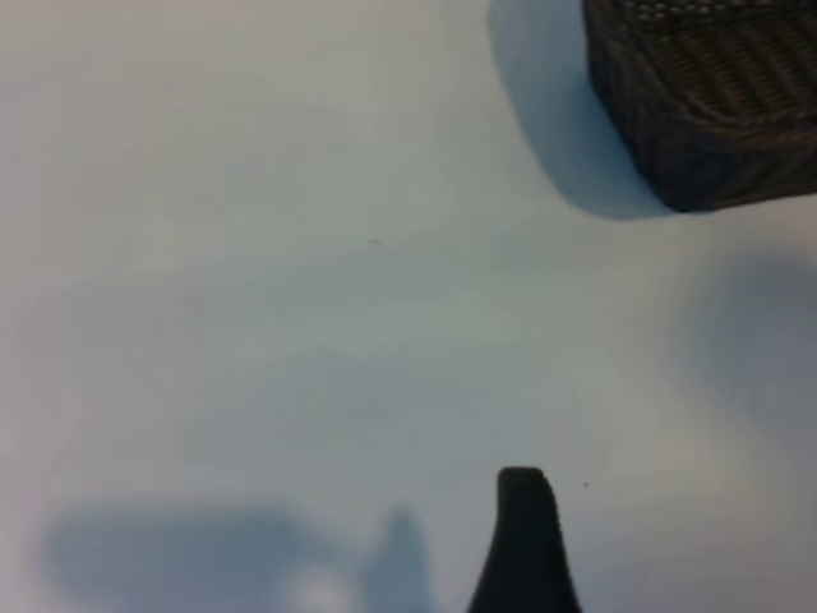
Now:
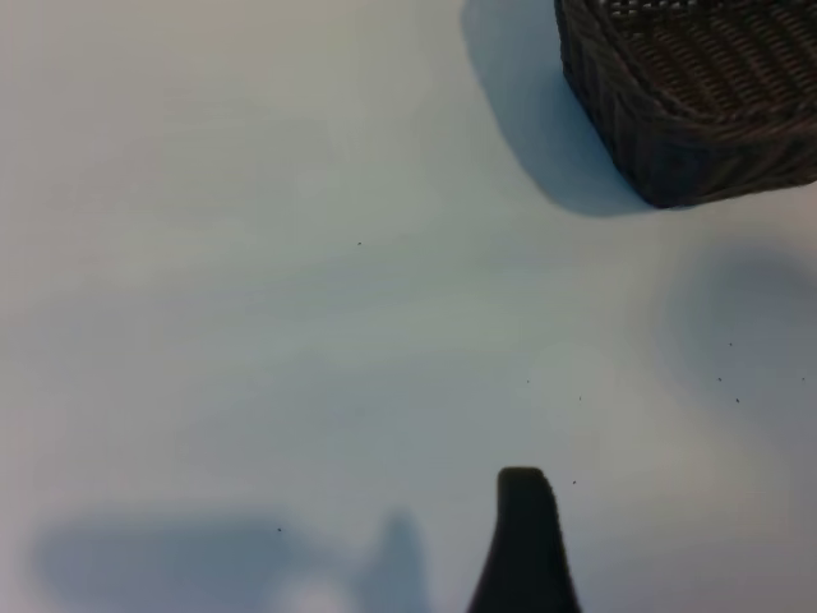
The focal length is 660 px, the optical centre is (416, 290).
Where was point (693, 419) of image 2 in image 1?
[707, 424]
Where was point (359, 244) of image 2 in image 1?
[378, 239]
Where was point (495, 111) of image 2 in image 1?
[518, 111]
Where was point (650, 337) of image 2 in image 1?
[666, 341]
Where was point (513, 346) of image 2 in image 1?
[529, 345]
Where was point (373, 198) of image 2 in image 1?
[393, 194]
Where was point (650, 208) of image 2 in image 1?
[669, 212]
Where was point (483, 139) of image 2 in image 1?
[504, 138]
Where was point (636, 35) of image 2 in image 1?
[663, 38]
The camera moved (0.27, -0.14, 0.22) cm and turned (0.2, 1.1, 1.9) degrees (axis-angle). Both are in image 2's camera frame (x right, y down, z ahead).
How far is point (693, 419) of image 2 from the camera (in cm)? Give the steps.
Match in image 1: (707, 424)
Lens distortion: small
Without the rotation = (707, 424) rotated by (-0.2, -1.1, -1.9) degrees = (696, 416)
Disparity in x = 696 − 693 = 3 px, too small to triangulate
Depth ≈ 34.7 cm
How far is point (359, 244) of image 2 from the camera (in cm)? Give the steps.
Match in image 1: (378, 239)
Lens distortion: small
Without the rotation = (378, 239) rotated by (-0.2, -1.1, -1.9) degrees = (364, 243)
Disparity in x = 364 − 359 = 5 px, too small to triangulate
Depth ≈ 41.0 cm
